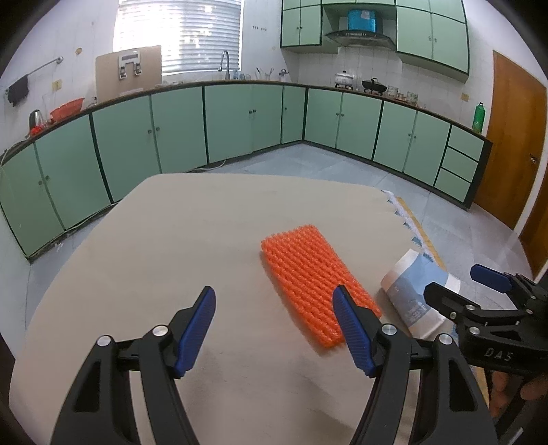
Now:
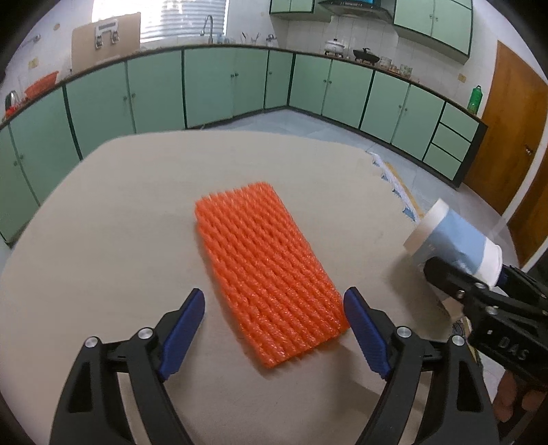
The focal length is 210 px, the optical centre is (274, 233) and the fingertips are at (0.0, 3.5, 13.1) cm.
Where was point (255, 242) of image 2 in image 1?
[310, 266]
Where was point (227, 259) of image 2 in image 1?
[293, 279]
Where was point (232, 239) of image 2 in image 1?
[294, 266]
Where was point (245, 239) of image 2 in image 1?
[303, 265]
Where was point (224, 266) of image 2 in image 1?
[291, 284]
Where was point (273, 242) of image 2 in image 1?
[322, 265]
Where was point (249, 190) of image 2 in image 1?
[300, 231]
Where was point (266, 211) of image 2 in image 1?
[315, 245]
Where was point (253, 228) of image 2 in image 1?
[308, 257]
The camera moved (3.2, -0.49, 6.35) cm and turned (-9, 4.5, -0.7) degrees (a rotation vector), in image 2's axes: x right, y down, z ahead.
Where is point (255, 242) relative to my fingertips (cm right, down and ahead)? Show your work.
In image 1: (310, 266)
Lens distortion: small
With the camera's turn undone = (310, 266) rotated by (9, -4.5, 0.7) degrees = (293, 233)
Shift in x = 293 - 255 = 38 px
Pixels from centre = 293 - 274 = 19 px
Depth = (focal length * move right - pixels from centre * move ahead) / shift = (210 * 3.2 - 19 * 6.35) / 38 = (672 - 120.65) / 38 = 551.35 / 38 = 14.5 cm
Right of the camera = (x - centre x) * depth / focal length = (255 - 274) * 14.5 / 210 = -1.3 cm
Down from the camera = (y - centre y) * depth / focal length = (242 - 233) * 14.5 / 210 = 0.6 cm
From the fingertips = (right, down, depth) - fingertips = (-1.3, 0.6, 14.5) - (0.0, 3.5, 13.1) = (-1.3, -2.9, 1.4) cm
Between the fingers? no
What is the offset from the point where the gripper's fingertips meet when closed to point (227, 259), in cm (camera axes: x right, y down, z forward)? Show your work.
In image 1: (293, 279)
Lens distortion: small
With the camera's turn undone = (293, 279) rotated by (9, -4.5, 0.7) degrees = (276, 245)
Shift in x = 276 - 227 = 49 px
Pixels from centre = 276 - 274 = 2 px
Depth = (focal length * move right - pixels from centre * move ahead) / shift = (210 * 3.2 - 2 * 6.35) / 49 = (672 - 12.7) / 49 = 659.3 / 49 = 13.5 cm
Right of the camera = (x - centre x) * depth / focal length = (227 - 274) * 13.5 / 210 = -3.0 cm
Down from the camera = (y - centre y) * depth / focal length = (259 - 233) * 13.5 / 210 = 1.7 cm
From the fingertips = (right, down, depth) - fingertips = (-3.0, 1.7, 13.5) - (0.0, 3.5, 13.1) = (-3.0, -1.8, 0.4) cm
Between the fingers? maybe
